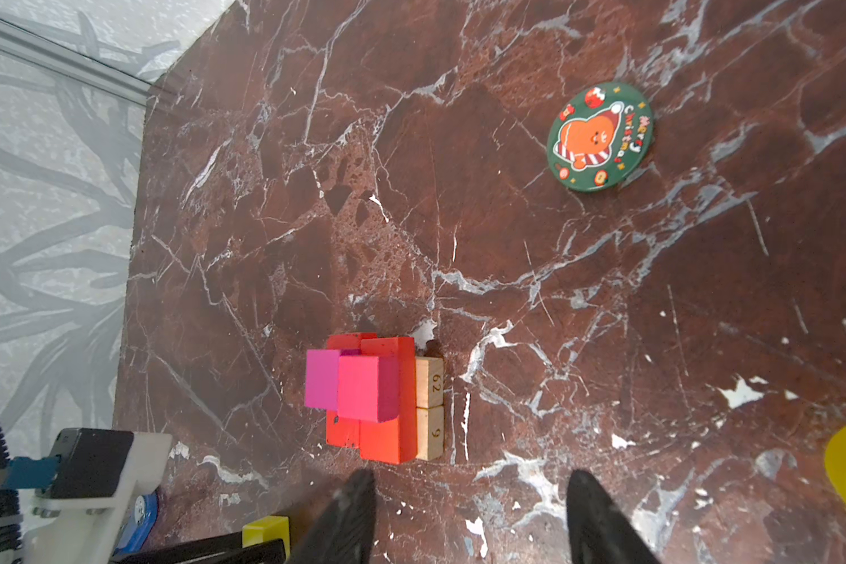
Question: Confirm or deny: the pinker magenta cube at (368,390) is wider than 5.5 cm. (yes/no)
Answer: no

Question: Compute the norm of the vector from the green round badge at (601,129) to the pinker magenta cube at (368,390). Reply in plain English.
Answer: It's about 16.2 cm.

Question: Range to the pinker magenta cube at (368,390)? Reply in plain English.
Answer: It's 19.1 cm away.

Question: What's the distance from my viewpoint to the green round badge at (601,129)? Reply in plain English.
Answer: Estimated at 17.7 cm.

